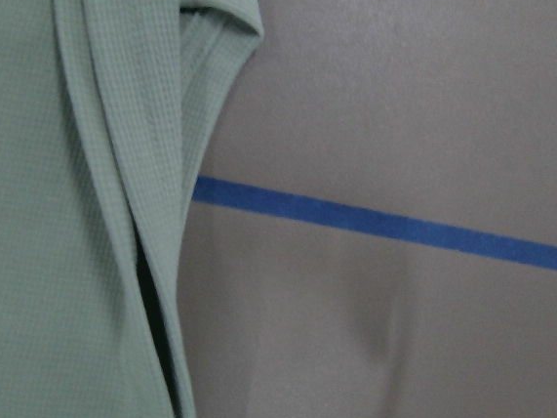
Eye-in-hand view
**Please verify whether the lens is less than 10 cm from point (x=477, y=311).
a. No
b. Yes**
a

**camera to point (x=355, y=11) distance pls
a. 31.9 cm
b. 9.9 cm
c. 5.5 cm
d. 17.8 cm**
d

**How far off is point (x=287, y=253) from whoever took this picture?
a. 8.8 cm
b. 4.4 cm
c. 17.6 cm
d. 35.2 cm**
c

